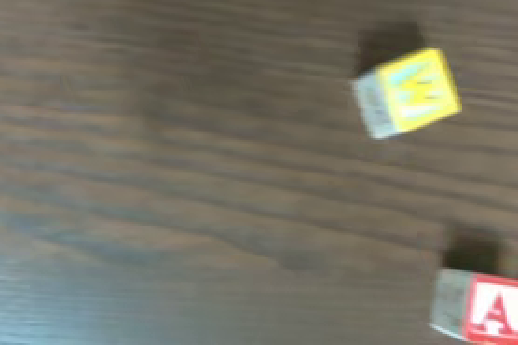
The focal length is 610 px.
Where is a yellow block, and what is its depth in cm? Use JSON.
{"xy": [416, 79], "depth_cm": 26.3}
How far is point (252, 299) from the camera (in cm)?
28.7
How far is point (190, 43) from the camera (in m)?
0.29
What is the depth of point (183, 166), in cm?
28.5
